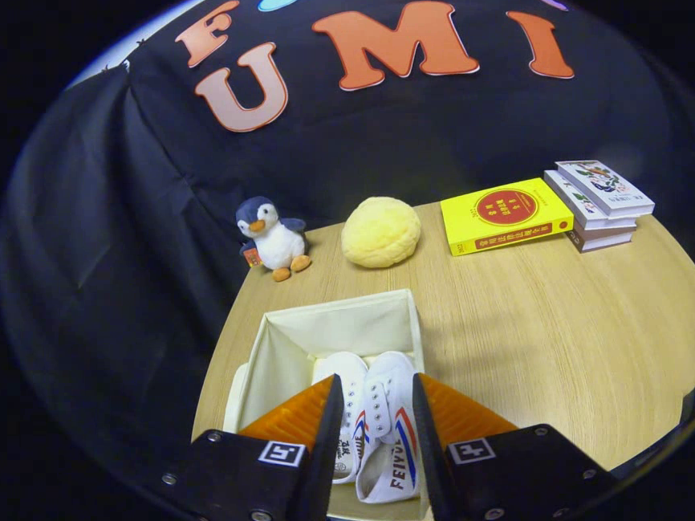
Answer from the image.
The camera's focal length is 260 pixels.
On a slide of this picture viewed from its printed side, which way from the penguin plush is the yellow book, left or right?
right
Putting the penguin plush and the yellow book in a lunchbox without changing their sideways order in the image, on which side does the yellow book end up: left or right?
right
